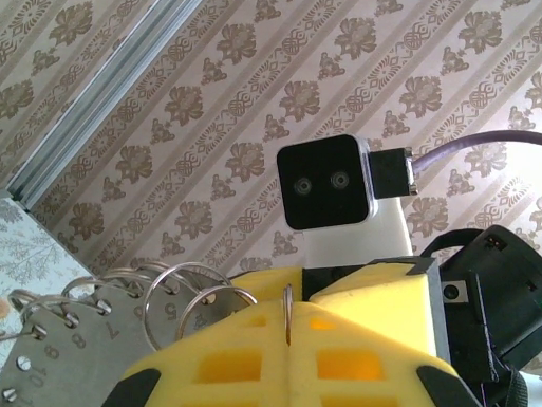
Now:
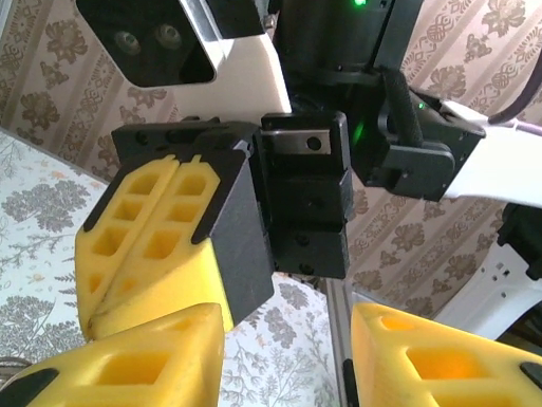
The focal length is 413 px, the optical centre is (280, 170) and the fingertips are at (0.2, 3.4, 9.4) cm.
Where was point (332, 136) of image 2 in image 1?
[469, 286]
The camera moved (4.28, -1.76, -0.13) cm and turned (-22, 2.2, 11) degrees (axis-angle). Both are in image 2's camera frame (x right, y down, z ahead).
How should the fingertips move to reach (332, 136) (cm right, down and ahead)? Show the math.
Match in image 1: (469, 286)
Lens distortion: small
Corrected for the turn = (469, 286) rotated by (22, -2.2, -11) degrees = (450, 89)
Disparity in x = 450 - 332 = 118 px
Pixels from centre = 450 - 280 = 170 px
Depth = (focal length × move right - pixels from centre × move ahead) / disparity = (413 × 4.28 - 170 × (-0.13)) / 118 = (1767.64 - (-22.1)) / 118 = 1789.74 / 118 = 15.2 cm
Right of the camera = (x - centre x) × depth / focal length = (332 - 280) × 15.2 / 413 = 1.9 cm
Down from the camera = (y - centre y) × depth / focal length = (136 - 170) × 15.2 / 413 = -1.3 cm
From the fingertips = (right, down, depth) - fingertips = (1.9, -1.3, 15.2) - (0.2, 3.4, 9.4) = (1.7, -4.7, 5.8) cm
Between the fingers? no
